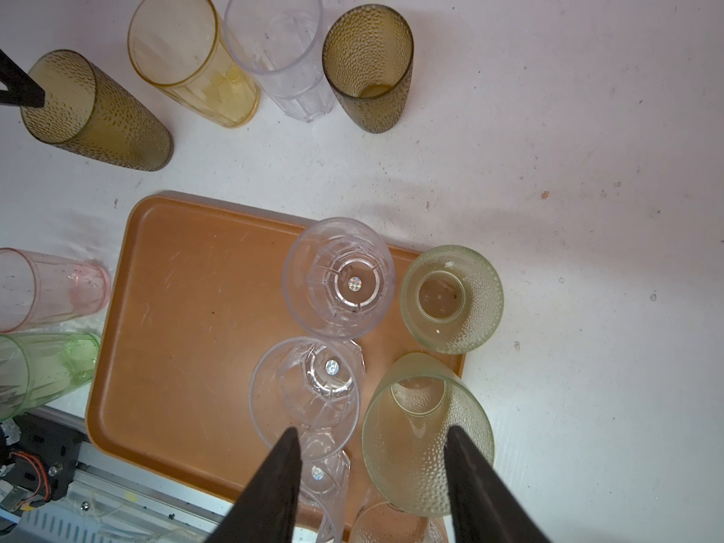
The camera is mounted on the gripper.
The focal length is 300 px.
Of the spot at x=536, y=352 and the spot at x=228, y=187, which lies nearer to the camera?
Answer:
The spot at x=536, y=352 is closest.
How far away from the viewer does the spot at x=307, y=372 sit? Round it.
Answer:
The depth is 12 inches.
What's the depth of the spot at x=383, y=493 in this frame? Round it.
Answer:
Roughly 7 inches.
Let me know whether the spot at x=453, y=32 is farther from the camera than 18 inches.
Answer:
nope
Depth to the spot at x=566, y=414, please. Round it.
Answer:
Somewhere near 11 inches.
